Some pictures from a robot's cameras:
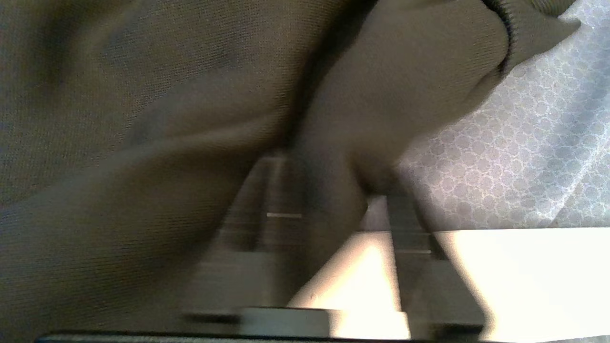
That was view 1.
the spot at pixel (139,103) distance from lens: 4.2 inches
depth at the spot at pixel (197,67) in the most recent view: 4.2 inches
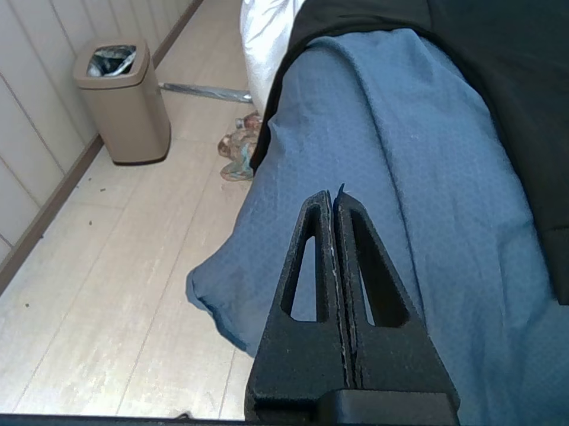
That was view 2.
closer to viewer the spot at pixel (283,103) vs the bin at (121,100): the spot at pixel (283,103)
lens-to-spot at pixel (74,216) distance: 43.8 inches
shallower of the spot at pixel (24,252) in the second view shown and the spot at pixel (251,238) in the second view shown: the spot at pixel (251,238) in the second view shown
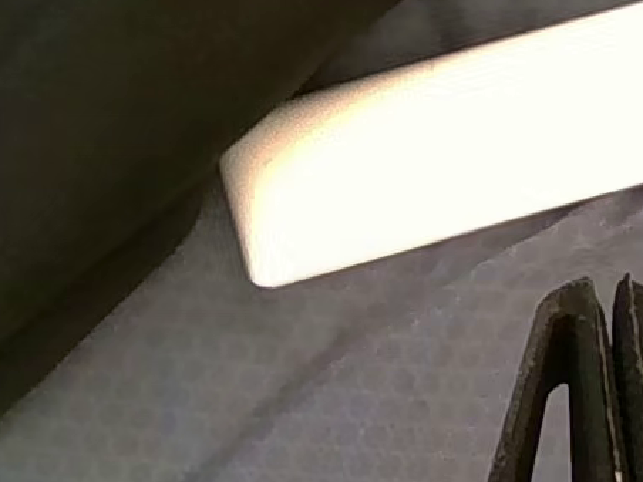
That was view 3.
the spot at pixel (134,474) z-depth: 9.7 inches
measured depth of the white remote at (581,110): 9.7 inches
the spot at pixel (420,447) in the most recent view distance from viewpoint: 9.3 inches
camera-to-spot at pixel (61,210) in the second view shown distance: 44.2 inches
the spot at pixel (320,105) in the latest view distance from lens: 10.3 inches
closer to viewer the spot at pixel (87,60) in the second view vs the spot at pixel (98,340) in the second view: the spot at pixel (98,340) in the second view
